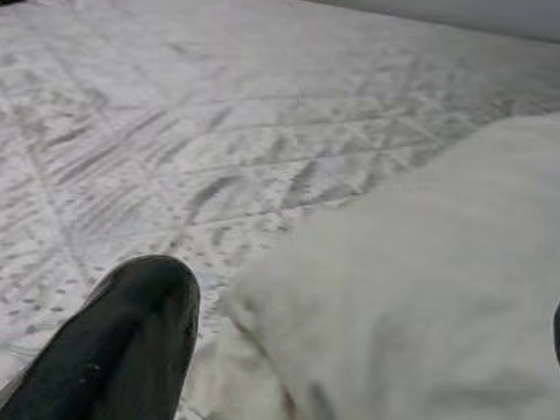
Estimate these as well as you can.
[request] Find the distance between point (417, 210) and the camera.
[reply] ~13.5 inches
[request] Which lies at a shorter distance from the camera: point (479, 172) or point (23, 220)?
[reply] point (479, 172)
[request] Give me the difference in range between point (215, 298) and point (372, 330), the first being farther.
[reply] ~7.1 inches
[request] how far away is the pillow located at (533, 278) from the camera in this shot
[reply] ~10.7 inches
